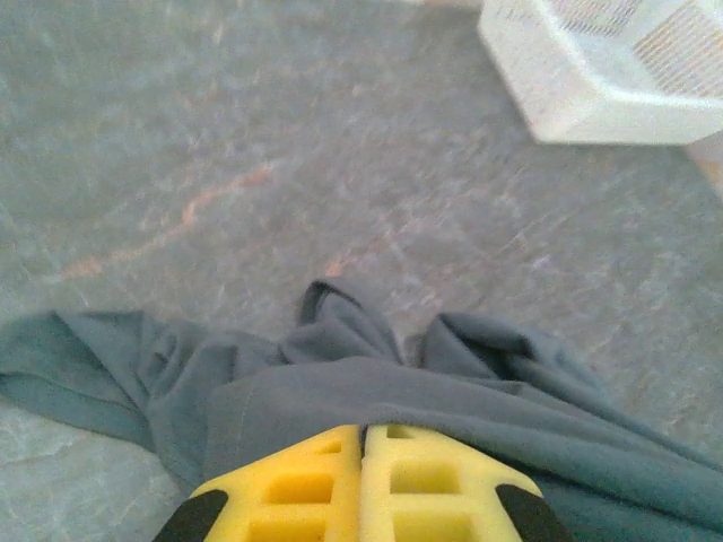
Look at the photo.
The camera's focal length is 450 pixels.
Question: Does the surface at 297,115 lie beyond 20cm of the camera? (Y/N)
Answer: Y

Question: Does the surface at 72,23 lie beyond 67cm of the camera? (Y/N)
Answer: N

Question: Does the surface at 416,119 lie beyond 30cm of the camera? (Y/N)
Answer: Y

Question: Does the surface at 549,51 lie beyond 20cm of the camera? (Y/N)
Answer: Y

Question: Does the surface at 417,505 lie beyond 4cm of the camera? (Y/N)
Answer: Y

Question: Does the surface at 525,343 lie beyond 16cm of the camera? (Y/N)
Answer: Y

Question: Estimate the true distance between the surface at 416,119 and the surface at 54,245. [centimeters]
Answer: 33.5cm

